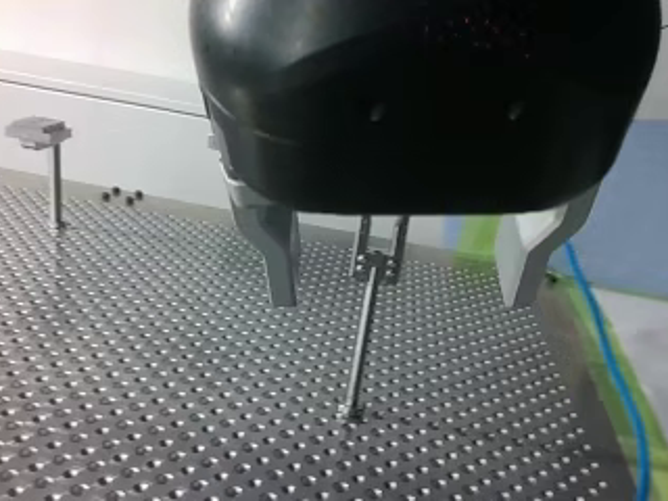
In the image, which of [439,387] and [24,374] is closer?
[24,374]

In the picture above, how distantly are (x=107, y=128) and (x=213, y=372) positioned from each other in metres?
0.95

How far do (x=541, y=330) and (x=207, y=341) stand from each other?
0.33m

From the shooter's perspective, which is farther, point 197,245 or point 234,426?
point 197,245

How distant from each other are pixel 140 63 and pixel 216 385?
119.9 cm

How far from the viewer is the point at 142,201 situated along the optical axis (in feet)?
2.66

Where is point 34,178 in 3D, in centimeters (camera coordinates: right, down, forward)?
(-38.1, -9.1, 82.6)

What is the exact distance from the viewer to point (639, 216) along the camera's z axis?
1020 millimetres

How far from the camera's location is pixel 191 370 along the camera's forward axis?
469mm

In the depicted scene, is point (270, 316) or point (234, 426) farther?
point (270, 316)

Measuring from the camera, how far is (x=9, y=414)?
15.66 inches

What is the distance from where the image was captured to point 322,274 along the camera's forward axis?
0.68 metres

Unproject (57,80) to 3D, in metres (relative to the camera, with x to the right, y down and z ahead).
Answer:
(-0.545, -0.335, 1.283)

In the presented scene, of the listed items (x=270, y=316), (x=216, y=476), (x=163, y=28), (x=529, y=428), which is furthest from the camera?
(x=163, y=28)

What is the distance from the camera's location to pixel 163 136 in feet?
4.18

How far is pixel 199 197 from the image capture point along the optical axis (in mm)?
1312

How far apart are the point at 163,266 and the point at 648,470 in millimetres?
458

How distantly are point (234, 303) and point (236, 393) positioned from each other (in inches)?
5.57

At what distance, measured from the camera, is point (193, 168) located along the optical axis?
4.239 ft

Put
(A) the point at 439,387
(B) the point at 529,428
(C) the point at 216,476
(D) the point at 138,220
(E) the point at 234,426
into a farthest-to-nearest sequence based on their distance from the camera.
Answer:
(D) the point at 138,220 > (A) the point at 439,387 > (B) the point at 529,428 > (E) the point at 234,426 > (C) the point at 216,476

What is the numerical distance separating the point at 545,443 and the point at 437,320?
187 mm

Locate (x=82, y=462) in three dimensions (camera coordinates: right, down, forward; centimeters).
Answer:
(-14.4, 12.1, 36.5)

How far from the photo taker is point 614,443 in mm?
460
